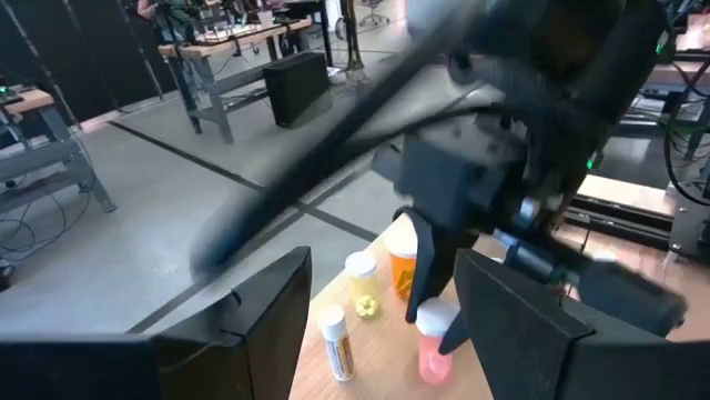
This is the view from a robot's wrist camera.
Is the orange bottle at (402, 265) left or right of the robot hand?
=> Right
Report the horizontal and vertical correction that brings the gripper in line with the white-capped tube at (335, 338). Roughly is fine. Write numbers in words.
=> Three centimetres to the left, twelve centimetres down
You're looking through the wrist camera. How would you move to aim straight at the yellow vial at (361, 281)? Roughly is fine. Write numbers in words.
=> One centimetre to the left, twelve centimetres down
